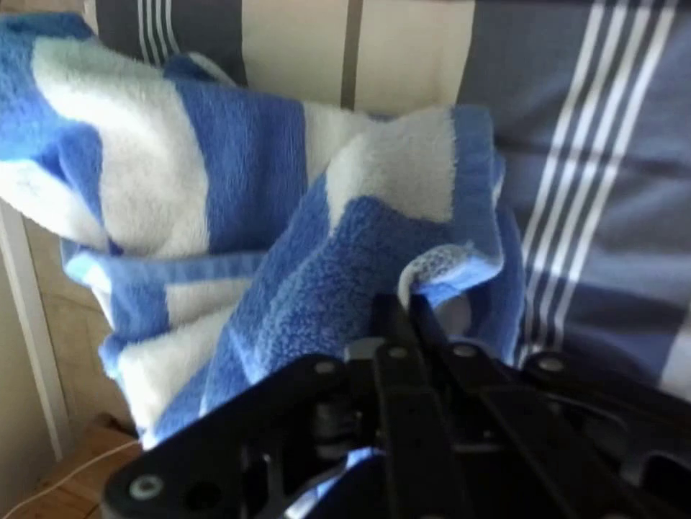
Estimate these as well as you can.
Point to the towel, then give the depth in mm. Answer: [254, 165], 313 mm
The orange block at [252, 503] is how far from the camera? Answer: no orange block in this image
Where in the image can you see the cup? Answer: no cup visible
